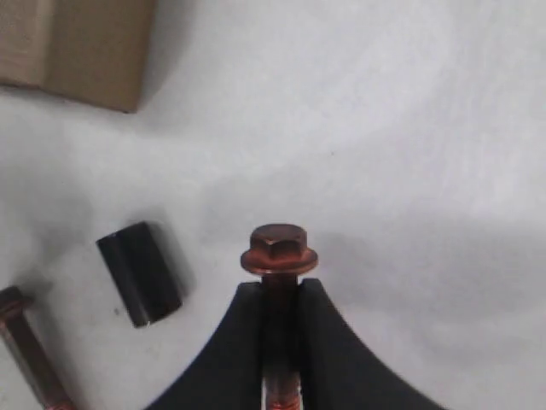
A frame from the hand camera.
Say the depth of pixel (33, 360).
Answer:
0.166 meters
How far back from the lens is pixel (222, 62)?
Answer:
0.168 meters
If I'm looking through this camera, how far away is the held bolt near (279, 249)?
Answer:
0.101 meters
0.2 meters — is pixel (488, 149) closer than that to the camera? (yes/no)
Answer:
Yes
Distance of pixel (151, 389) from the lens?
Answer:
0.181 meters
